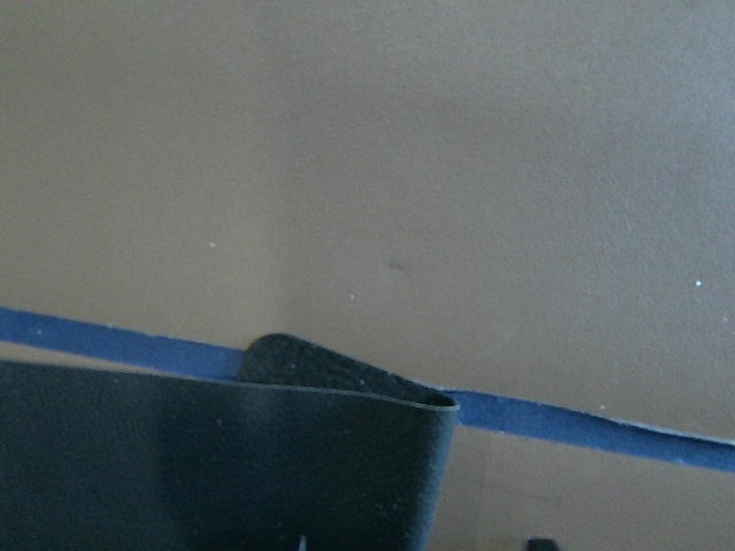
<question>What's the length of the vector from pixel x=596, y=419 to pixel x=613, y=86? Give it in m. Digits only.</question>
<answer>0.090</answer>
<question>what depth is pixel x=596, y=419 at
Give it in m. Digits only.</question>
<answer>0.146</answer>
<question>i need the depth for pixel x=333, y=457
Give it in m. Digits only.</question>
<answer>0.136</answer>
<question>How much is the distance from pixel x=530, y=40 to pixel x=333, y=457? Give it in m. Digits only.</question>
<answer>0.121</answer>
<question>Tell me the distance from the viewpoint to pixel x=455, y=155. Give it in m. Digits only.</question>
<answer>0.144</answer>
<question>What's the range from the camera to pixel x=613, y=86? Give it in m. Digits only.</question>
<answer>0.140</answer>
